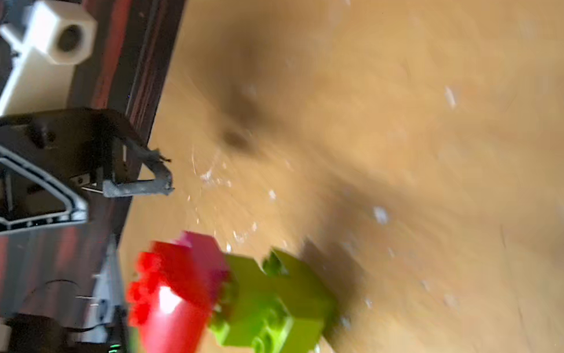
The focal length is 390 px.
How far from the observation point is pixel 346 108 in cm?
23.1

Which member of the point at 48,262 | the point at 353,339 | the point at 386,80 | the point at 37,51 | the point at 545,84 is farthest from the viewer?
the point at 48,262

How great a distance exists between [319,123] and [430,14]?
7.8 centimetres

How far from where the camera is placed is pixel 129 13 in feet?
2.231

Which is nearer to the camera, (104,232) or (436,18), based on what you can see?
(436,18)

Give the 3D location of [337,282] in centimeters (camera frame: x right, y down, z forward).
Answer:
(2.8, 5.1, 20.6)

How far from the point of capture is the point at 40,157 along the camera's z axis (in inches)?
8.48

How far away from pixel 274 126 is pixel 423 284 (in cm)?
16.3

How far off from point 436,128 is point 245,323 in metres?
0.116

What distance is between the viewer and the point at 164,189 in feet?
0.908

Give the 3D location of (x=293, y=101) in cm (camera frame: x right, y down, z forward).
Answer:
(0.6, -4.9, 28.1)

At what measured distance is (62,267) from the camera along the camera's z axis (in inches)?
29.04

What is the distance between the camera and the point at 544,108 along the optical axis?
14.8 cm

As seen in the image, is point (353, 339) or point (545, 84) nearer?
point (545, 84)

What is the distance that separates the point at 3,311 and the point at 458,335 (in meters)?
0.876

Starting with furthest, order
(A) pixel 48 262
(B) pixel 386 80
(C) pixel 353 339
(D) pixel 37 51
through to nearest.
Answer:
(A) pixel 48 262 > (D) pixel 37 51 > (B) pixel 386 80 > (C) pixel 353 339

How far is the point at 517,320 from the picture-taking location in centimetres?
13.8

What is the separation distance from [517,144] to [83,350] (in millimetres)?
518

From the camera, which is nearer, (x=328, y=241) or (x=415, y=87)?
(x=415, y=87)

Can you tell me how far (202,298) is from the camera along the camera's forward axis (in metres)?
0.158

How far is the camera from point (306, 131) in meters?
0.258

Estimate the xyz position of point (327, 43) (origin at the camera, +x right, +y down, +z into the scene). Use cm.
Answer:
(2.7, -7.9, 26.3)

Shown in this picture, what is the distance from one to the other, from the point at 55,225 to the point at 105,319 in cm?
43.1
